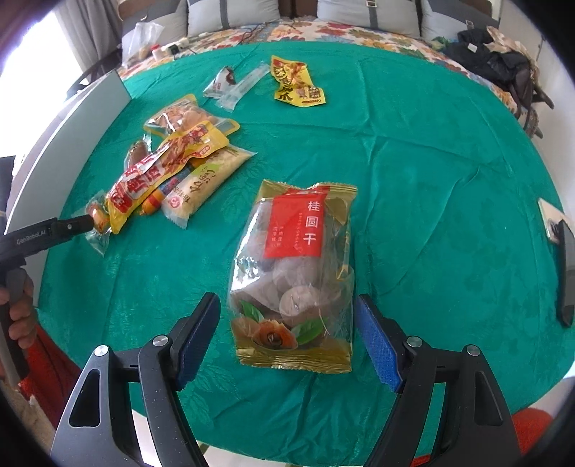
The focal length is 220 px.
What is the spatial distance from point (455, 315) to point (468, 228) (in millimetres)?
90

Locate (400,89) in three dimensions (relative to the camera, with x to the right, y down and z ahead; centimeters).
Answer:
(19.0, -24.2, 26.5)

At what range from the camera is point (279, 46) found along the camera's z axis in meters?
0.37

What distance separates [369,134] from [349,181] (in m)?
0.08

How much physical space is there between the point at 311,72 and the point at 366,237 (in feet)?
1.00

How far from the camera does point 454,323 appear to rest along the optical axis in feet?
0.44

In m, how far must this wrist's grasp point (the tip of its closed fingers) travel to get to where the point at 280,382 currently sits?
0.07

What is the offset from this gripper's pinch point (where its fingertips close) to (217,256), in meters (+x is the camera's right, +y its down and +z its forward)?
(-0.056, -0.021, 0.050)

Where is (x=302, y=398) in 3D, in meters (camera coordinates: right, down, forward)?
(0.013, 0.115, 0.129)

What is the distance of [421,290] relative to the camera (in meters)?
0.15

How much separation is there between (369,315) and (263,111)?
26.5 centimetres

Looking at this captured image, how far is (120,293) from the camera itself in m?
0.17

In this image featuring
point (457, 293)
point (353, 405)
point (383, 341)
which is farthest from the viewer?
point (457, 293)

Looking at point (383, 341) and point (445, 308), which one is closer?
point (383, 341)

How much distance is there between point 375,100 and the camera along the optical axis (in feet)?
0.82

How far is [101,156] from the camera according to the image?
277 millimetres

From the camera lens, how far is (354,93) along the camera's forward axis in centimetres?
26.0

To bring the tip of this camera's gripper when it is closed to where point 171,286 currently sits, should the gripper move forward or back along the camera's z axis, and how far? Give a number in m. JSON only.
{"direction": "forward", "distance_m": 0.043}

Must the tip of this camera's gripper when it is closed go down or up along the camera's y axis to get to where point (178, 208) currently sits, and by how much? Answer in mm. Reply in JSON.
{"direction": "up", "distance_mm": 64}

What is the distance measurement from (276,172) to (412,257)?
0.15 m

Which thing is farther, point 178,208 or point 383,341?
point 178,208

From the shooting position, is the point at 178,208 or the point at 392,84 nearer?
the point at 178,208

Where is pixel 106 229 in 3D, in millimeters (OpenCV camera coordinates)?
(-202, -9, 193)

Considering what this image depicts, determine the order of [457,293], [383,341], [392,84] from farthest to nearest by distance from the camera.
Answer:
1. [392,84]
2. [457,293]
3. [383,341]

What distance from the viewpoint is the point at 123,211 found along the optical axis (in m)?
0.19

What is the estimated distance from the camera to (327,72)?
29.5 cm

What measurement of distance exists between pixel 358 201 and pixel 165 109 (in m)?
0.30
